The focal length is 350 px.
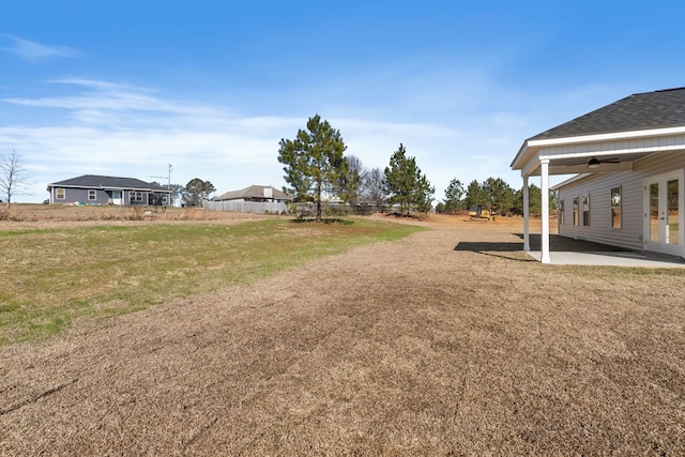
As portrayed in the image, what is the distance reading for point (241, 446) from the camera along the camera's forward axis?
216cm

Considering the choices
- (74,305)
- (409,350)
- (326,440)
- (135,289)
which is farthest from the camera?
(135,289)

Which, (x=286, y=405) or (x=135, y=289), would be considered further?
(x=135, y=289)

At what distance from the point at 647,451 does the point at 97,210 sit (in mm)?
33514

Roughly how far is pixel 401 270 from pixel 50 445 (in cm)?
724

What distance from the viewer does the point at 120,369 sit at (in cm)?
330

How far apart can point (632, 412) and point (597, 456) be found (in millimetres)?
702

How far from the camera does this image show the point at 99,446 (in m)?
2.18

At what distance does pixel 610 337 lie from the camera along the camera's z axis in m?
3.93

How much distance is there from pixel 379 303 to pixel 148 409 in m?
3.59

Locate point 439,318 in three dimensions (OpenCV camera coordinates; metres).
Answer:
(1.32, 1.23, 4.73)

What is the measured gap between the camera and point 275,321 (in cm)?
472

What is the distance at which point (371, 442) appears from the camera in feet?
7.22

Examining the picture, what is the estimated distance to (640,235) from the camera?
11797mm

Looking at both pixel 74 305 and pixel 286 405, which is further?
pixel 74 305

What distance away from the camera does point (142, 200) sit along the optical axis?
144ft

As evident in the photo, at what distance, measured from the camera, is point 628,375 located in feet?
9.96

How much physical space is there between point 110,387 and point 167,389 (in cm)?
50

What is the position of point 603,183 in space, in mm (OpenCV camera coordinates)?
(11069, -1909, 14750)

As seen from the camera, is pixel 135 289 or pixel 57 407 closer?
pixel 57 407

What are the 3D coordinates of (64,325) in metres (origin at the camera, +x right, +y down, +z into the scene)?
(-3.68, 1.29, 4.60)

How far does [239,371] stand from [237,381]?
0.63ft

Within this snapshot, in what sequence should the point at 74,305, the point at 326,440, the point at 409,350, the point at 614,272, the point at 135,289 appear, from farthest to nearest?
the point at 614,272 → the point at 135,289 → the point at 74,305 → the point at 409,350 → the point at 326,440
